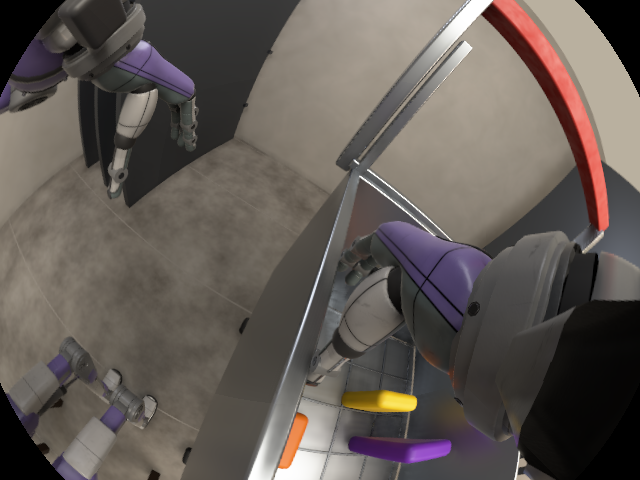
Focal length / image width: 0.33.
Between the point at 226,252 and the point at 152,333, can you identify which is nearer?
the point at 152,333

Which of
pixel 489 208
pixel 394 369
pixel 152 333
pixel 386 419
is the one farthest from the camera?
pixel 489 208

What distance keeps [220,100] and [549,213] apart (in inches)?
111.52

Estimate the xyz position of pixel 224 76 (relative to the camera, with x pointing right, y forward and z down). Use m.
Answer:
(-0.651, 1.032, -1.115)

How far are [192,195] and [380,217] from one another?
1347 mm

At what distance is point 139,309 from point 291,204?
135.0cm

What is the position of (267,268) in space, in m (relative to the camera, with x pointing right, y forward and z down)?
(-0.325, 1.274, 0.177)

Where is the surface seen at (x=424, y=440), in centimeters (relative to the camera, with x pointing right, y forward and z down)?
(27.6, 32.7, 53.1)

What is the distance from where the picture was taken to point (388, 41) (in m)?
1.041

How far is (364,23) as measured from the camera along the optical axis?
97.6 cm

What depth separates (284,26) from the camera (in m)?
1.089

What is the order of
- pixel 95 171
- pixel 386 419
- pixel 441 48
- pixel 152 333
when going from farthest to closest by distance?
pixel 95 171 → pixel 152 333 → pixel 386 419 → pixel 441 48

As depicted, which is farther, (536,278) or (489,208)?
(489,208)

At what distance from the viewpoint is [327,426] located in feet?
1.397

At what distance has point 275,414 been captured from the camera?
100mm

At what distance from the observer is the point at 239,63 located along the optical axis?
1051mm

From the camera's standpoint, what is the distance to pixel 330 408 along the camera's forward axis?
46.6cm

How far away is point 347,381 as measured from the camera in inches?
21.08

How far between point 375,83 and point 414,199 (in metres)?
1.142

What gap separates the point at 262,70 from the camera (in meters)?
1.402

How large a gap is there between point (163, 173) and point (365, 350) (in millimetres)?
1599

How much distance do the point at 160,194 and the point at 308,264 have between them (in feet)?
4.660

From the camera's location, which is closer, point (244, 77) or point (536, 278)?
point (536, 278)
